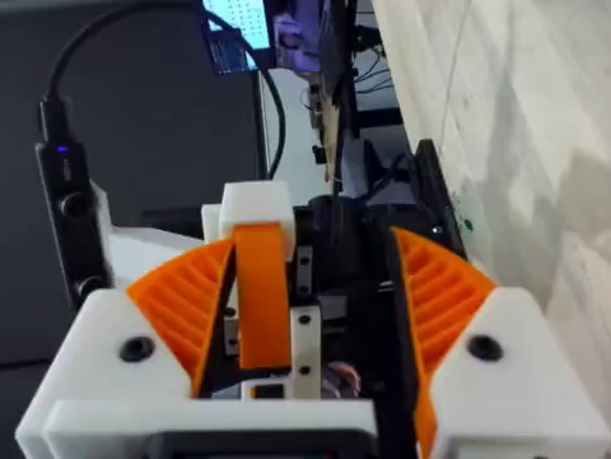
How far away from the viewer does the surface at x=494, y=184 sit? Answer in cm. A rough figure will do.
34 cm
Next: depth of the surface at x=467, y=196 minus depth of the surface at x=144, y=411. Answer in cm. A rough figure will do.
28 cm
What distance is there between the surface at x=107, y=259 and the surface at x=494, y=184? Answer in cm. A rough figure will do.
28 cm
Please compare the surface at x=180, y=184 and the surface at x=583, y=65 and say which is nearer to the camera.
The surface at x=583, y=65
What is the depth value of the surface at x=31, y=270? Answer in cm. A rough figure will do.
239 cm
distance from camera to the surface at x=107, y=259? Answer in cm. A rough figure will do.
33 cm
What's the spatial distance between the surface at x=180, y=184 and the surface at x=144, y=411? Answer in cm. A rough figure will do.
247 cm
